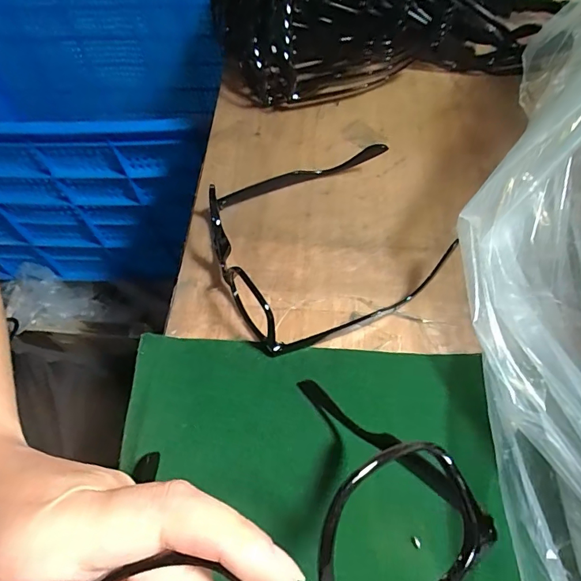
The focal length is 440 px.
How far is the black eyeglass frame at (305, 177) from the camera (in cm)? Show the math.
Edges: (236, 309), (458, 238)
Real size ≈ 17.6 cm
Size in pixels = √((458 − 236)² + (309 − 238)²) = 233 px
Distance = focal length × real size ÷ size in pixels = 440 × 17.6 ÷ 233 = 33.2 cm
